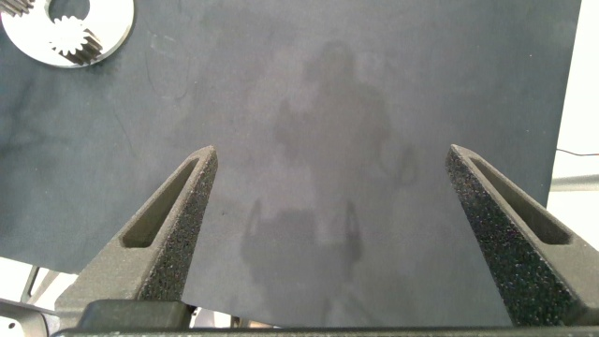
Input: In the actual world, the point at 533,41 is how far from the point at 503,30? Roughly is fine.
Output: My estimate is 0.04 meters.
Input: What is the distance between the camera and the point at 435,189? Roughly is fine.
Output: 0.35 meters or so.
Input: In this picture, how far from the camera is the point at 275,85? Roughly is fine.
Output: About 0.35 meters.
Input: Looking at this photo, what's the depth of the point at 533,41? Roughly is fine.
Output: 0.38 meters or so.
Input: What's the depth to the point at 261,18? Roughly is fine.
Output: It's about 0.36 meters away.
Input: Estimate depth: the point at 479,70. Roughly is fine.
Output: Roughly 0.37 meters.
